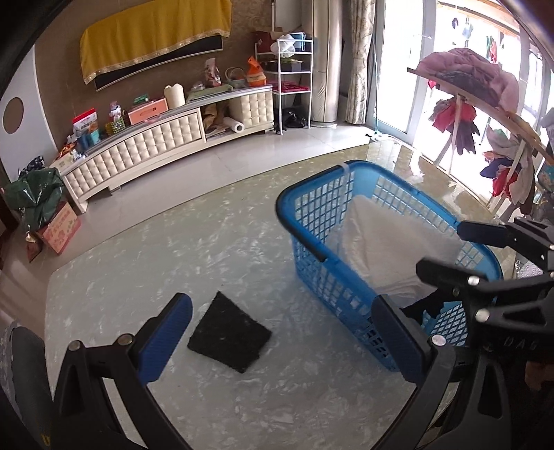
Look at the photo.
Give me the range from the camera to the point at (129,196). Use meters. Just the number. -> 1.137
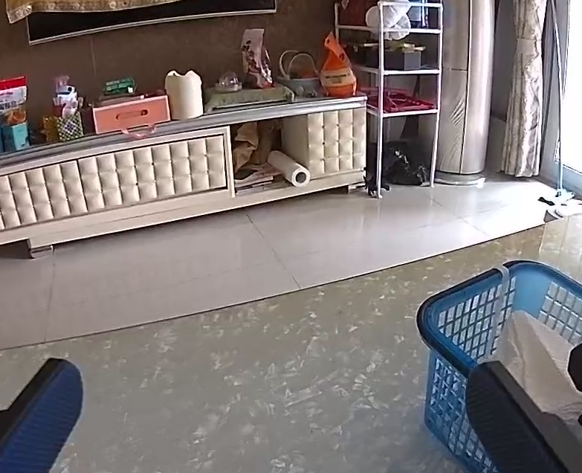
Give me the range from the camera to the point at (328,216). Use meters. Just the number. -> 1.764
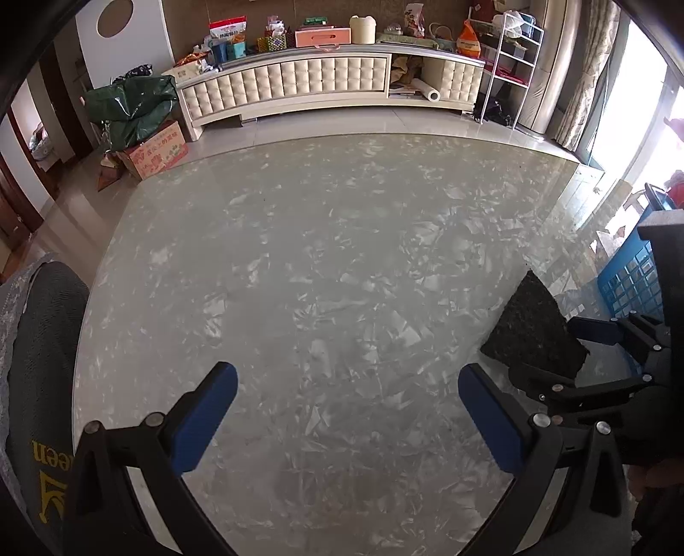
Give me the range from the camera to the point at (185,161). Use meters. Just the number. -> 1.011
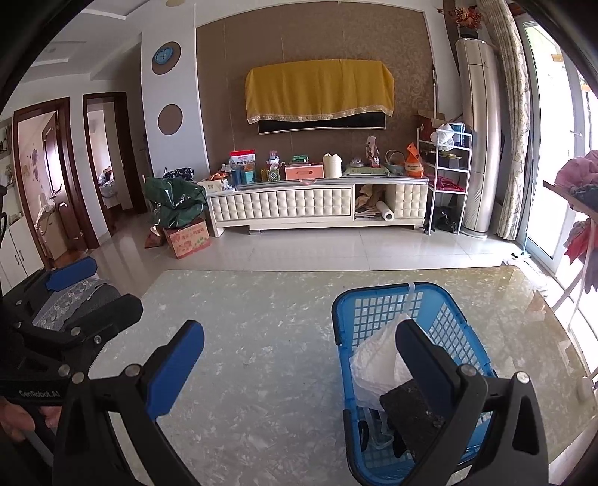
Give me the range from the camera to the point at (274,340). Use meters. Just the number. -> 0.401
